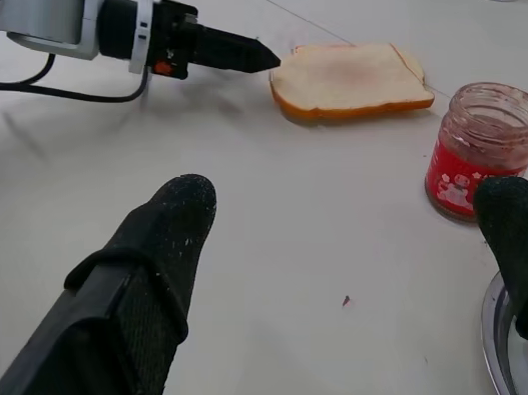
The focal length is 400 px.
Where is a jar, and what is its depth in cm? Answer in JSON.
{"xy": [492, 126], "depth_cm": 22.4}
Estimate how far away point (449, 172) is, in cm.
25.4
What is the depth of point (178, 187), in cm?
9.1
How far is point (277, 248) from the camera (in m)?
0.251
